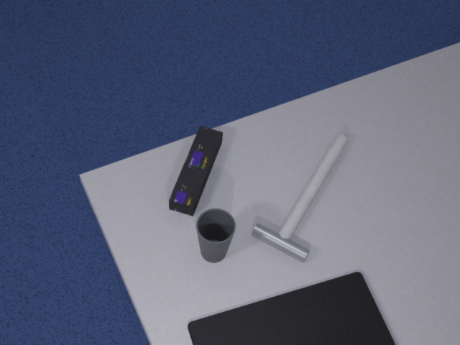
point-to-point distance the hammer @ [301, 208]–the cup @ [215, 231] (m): 0.17
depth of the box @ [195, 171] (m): 1.31
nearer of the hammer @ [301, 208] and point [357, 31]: hammer @ [301, 208]
